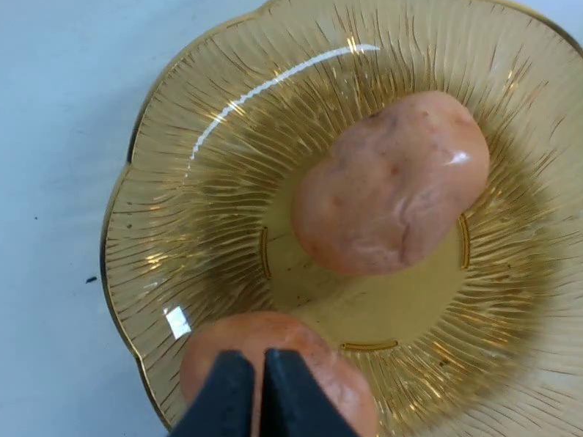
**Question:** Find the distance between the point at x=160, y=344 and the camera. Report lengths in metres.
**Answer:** 0.31

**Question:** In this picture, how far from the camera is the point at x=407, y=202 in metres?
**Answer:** 0.28

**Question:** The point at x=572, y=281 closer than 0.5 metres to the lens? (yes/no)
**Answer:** Yes.

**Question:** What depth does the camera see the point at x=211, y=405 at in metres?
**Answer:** 0.09

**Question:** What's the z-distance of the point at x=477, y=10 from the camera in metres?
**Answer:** 0.31

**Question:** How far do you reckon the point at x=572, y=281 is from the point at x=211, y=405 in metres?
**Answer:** 0.28

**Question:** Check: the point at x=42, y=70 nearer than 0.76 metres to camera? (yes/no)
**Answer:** Yes.

